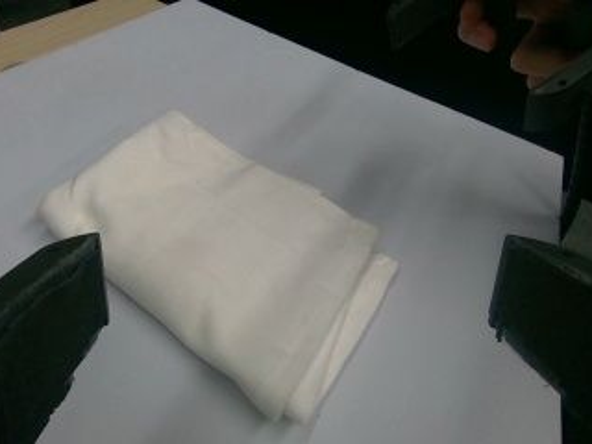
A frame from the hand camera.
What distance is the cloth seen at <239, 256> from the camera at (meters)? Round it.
Roughly 0.25 meters.
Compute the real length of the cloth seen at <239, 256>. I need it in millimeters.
Roughly 202 millimeters.
